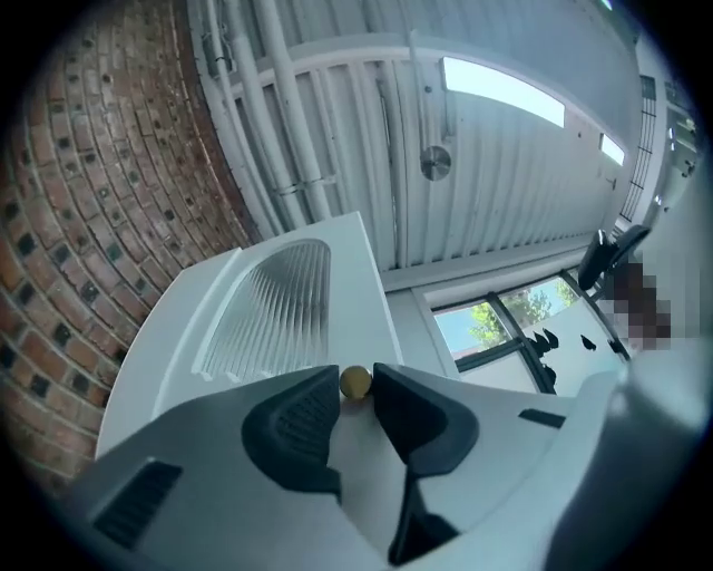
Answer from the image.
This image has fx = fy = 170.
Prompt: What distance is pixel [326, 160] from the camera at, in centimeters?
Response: 110.4 cm

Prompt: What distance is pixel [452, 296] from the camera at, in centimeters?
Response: 180.3 cm

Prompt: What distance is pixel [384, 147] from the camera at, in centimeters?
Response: 107.9 cm

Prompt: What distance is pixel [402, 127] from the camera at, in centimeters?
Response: 96.3 cm

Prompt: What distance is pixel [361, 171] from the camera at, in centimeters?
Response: 118.5 cm

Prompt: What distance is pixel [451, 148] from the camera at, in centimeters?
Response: 105.9 cm

